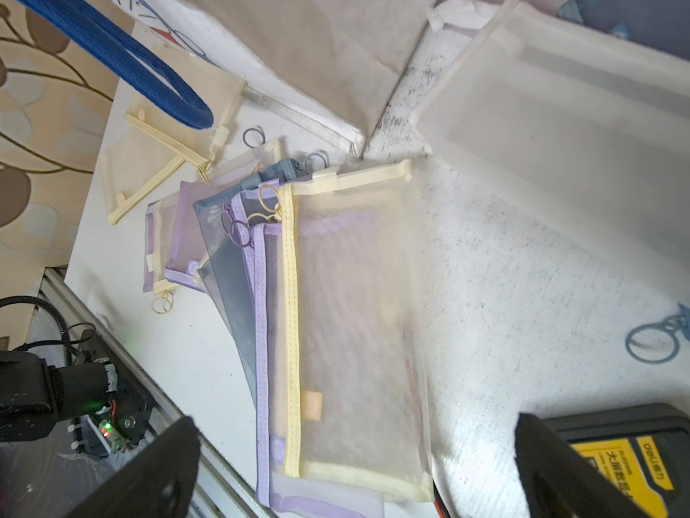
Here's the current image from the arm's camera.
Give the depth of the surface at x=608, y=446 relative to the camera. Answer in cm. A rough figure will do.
18
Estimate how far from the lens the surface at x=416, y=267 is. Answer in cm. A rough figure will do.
26
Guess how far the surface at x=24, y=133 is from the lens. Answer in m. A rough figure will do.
0.57
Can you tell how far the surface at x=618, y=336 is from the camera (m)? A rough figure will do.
0.20
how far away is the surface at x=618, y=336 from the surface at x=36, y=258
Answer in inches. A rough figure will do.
36
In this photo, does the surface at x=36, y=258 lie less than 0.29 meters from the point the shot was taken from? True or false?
False
